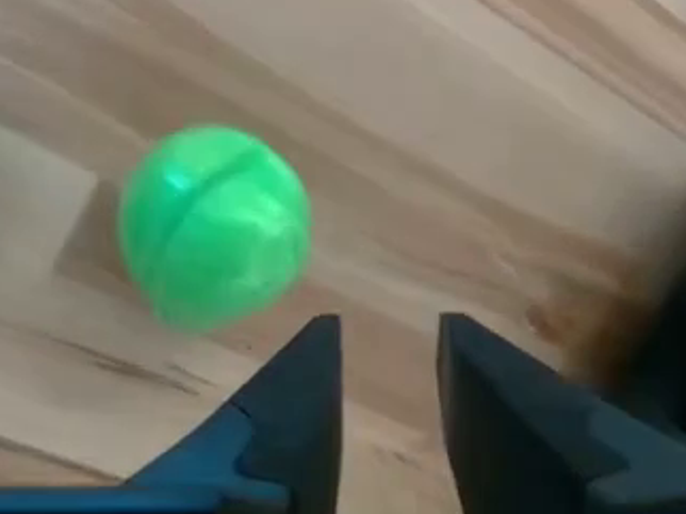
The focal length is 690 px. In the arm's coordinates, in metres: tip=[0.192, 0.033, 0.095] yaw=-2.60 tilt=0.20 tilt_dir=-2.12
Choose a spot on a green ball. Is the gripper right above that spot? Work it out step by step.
Green ball: at (214, 227)
Where the gripper would land: (318, 221)
Gap right in the picture: about -0.027 m
Gap up in the picture: about 0.003 m
Picture right, in the arm's axes = (cos(yaw), sin(yaw)) = (cos(-2.60), sin(-2.60)) = (-0.857, -0.516)
Picture up, in the arm's axes = (-sin(yaw), cos(yaw)) = (0.516, -0.857)
Move = gap right * picture right + gap up * picture up = -0.027 * (-0.857, -0.516) + 0.003 * (0.516, -0.857) = (0.025, 0.011) m
Target = tip + move = (0.192, 0.033) + (0.025, 0.011) = (0.217, 0.044) m
Length of the move = sqrt(0.025^2 + 0.011^2) = 0.027 m
Lined up (within 0.02 m)? 0.027 >= 0.02, so no
